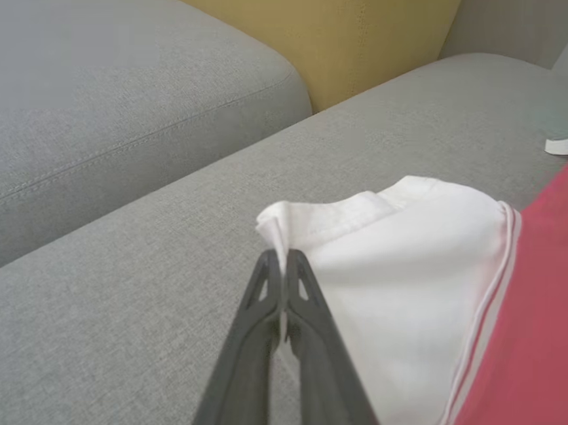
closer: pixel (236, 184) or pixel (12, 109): pixel (236, 184)
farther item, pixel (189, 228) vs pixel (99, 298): pixel (189, 228)
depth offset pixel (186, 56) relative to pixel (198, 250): 244mm
